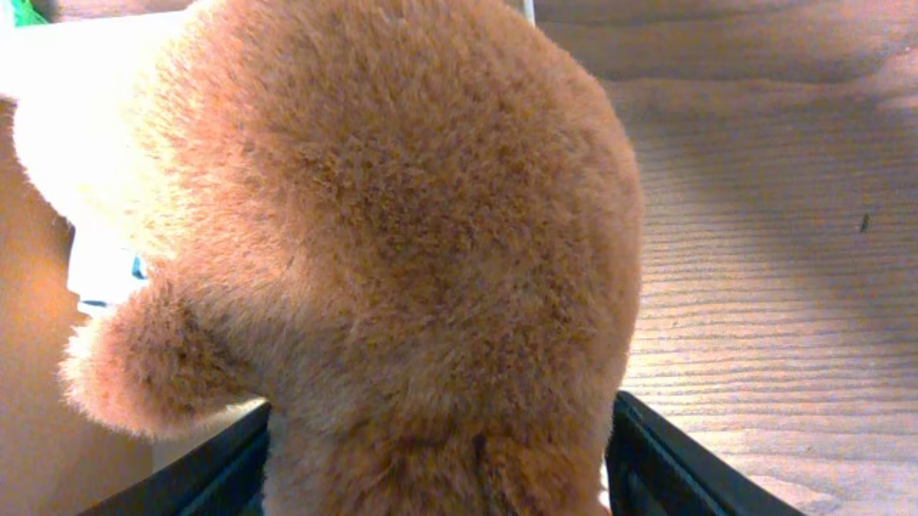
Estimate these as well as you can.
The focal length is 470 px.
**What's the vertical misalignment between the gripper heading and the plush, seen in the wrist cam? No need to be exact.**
Up: 6 centimeters.

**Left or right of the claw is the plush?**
Left.

